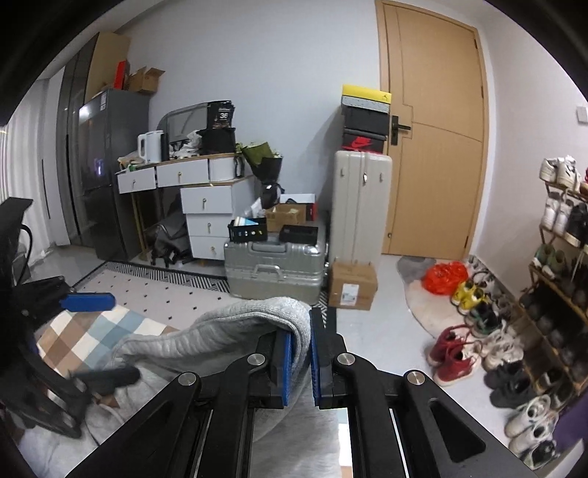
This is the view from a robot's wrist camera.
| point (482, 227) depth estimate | 134.0 centimeters |
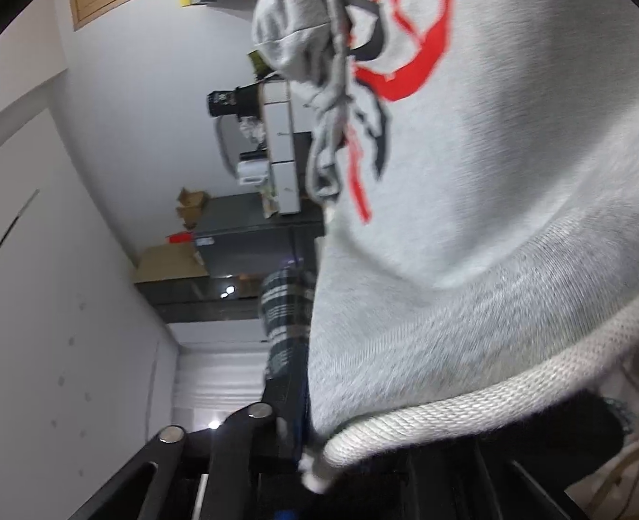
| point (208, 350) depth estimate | 325.3 centimeters |
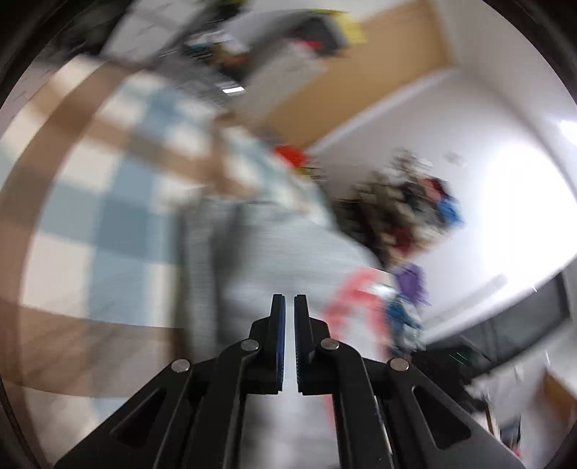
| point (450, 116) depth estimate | 140.4 centimeters |
